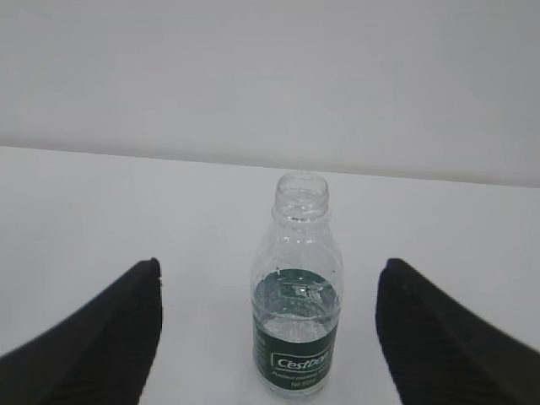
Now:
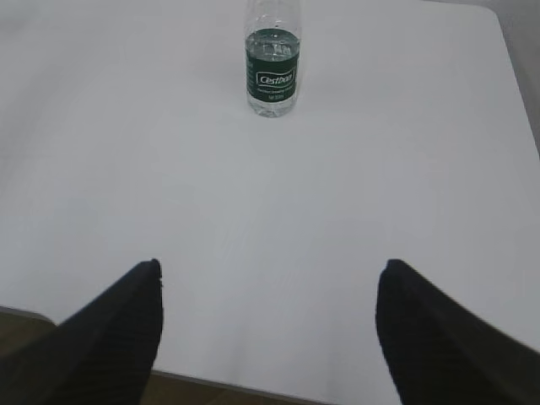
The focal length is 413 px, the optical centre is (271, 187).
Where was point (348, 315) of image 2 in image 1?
out of view
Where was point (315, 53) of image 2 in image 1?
[348, 272]
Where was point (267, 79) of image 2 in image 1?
[290, 363]
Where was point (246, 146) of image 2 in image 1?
out of view
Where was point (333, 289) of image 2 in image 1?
out of view
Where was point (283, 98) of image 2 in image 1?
[314, 382]
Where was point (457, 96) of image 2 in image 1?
out of view
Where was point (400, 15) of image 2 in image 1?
[447, 207]
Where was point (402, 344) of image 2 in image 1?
on the gripper
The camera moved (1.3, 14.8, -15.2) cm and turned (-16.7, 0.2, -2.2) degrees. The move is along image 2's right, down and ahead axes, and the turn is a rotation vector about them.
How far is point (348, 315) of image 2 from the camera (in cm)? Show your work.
Match in image 1: out of view, so can't triangulate
Estimated depth ≈ 34.5 cm
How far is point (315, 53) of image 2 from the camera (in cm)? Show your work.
Match in image 1: (348, 272)
Lens distortion: small
Corrected for the turn = (348, 272) rotated by (16.7, -0.2, 2.2) degrees = (344, 153)
Parallax in y = 153 − 53 = 100 px
Pixels from centre = 153 − 187 = -34 px
Depth = (focal length × move down − pixels from centre × move ahead) ÷ parallax = (413 × 14.8 − (-34) × (-15.2)) ÷ 100 = (6112.4 − 516.8) ÷ 100 = 5595.6 ÷ 100 = 56.0 cm
